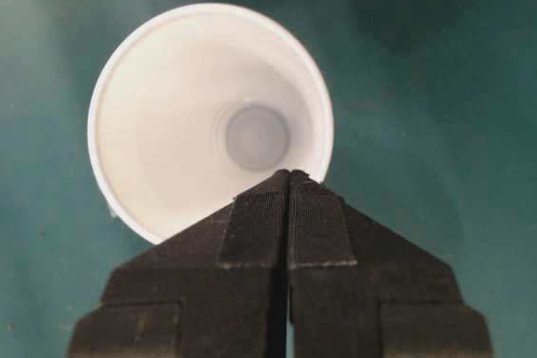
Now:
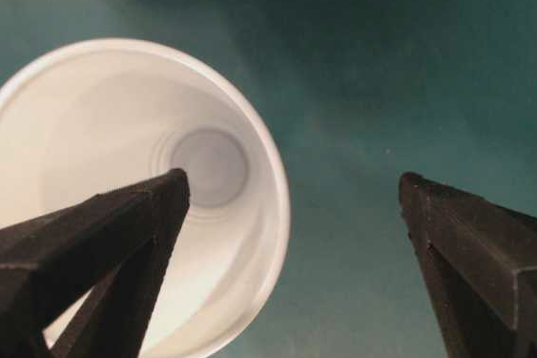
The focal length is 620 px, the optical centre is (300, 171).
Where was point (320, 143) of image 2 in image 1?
[350, 124]
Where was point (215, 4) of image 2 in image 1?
[273, 7]
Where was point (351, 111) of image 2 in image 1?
[377, 99]
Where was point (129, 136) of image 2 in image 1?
[201, 100]
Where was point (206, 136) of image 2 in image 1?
[258, 111]
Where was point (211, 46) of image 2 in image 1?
hidden
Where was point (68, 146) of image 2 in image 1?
[159, 97]
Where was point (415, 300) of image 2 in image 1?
hidden
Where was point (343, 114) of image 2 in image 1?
[371, 101]
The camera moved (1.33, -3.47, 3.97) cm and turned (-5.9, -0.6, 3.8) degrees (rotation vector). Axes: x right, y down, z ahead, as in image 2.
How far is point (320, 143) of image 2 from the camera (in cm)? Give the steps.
Same point in image 1: (350, 124)
Lens distortion: small
Corrected for the turn = (350, 124) rotated by (5.9, 0.6, -3.8) degrees = (352, 56)
Disparity in y = 56 - 143 = -87 px
Pixels from centre = 56 - 171 = -115 px
Depth = (focal length * move down - pixels from centre * move ahead) / disparity = (620 * (-3.47) - (-115) * 3.97) / (-87) = (-2151.4 - (-456.55)) / (-87) = -1694.85 / (-87) = 19.5 cm
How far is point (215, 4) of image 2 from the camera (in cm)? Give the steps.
Same point in image 1: (273, 7)
Lens distortion: small
Corrected for the turn = (273, 7) rotated by (5.9, 0.6, -3.8) degrees = (265, -61)
Disparity in y = -61 - 4 = -65 px
Pixels from centre = -61 - 171 = -232 px
Depth = (focal length * move down - pixels from centre * move ahead) / disparity = (620 * (-3.47) - (-232) * 3.97) / (-65) = (-2151.4 - (-921.04)) / (-65) = -1230.36 / (-65) = 18.9 cm
